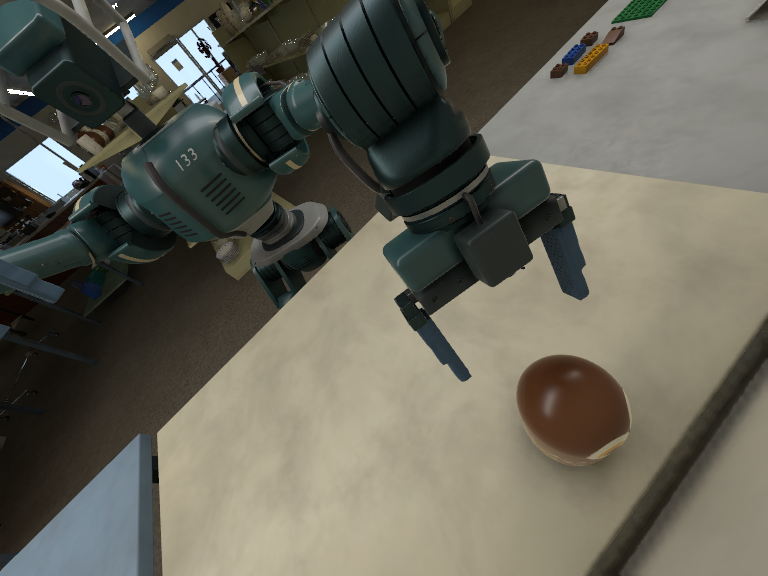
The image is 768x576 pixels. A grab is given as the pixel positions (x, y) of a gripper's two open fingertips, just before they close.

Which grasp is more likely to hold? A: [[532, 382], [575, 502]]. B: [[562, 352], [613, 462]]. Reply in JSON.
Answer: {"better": "B", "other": "finger_hits_object"}

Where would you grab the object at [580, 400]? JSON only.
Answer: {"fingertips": [[512, 401], [636, 407]]}

